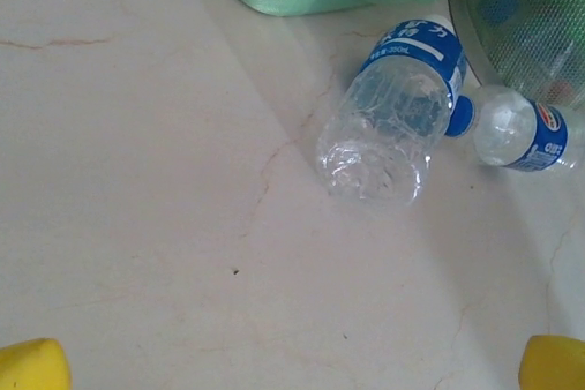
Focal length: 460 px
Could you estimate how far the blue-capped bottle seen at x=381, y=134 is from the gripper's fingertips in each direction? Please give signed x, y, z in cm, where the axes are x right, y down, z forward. [4.6, -6.4, 13.3]
